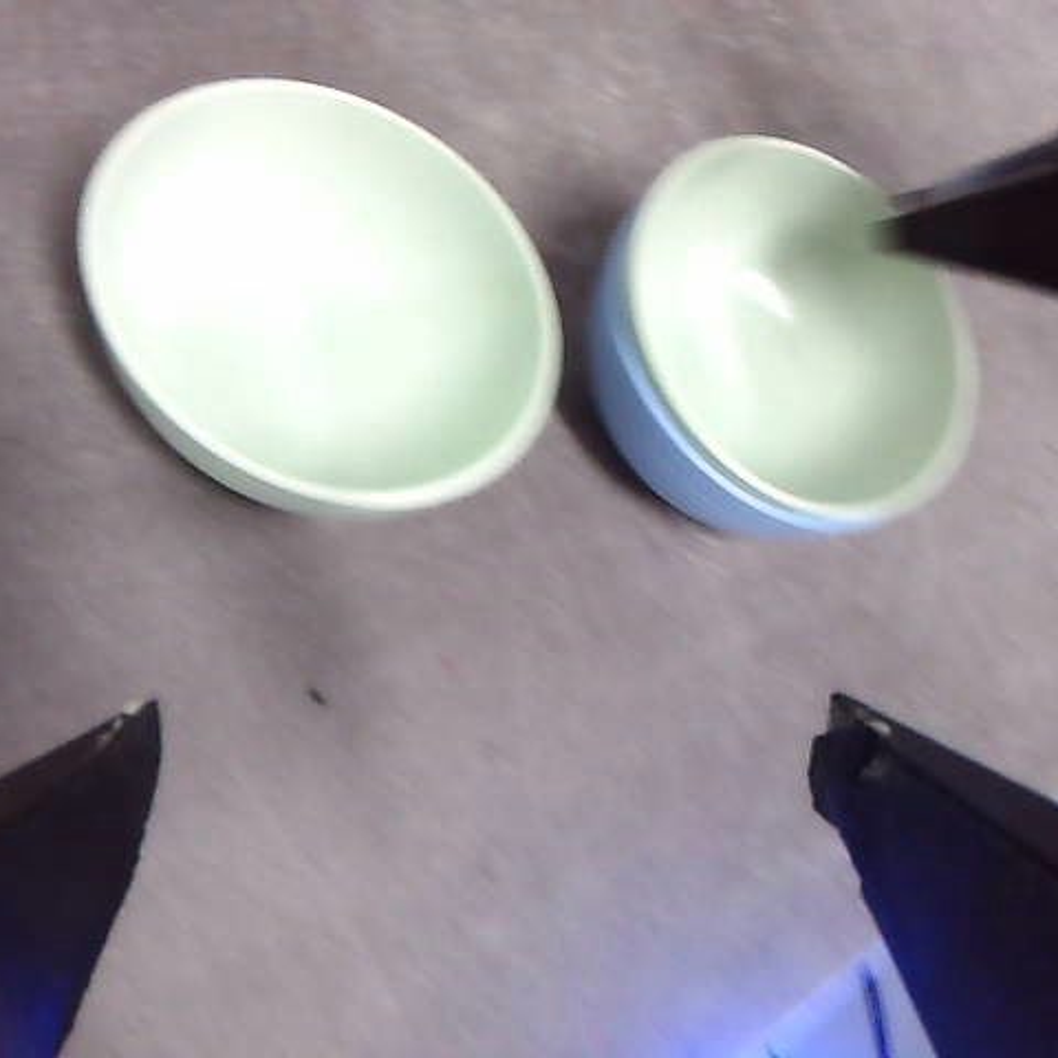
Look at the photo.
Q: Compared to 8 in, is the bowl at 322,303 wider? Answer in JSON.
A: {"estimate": false}
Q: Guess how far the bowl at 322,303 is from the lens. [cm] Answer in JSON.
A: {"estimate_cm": 34.6}
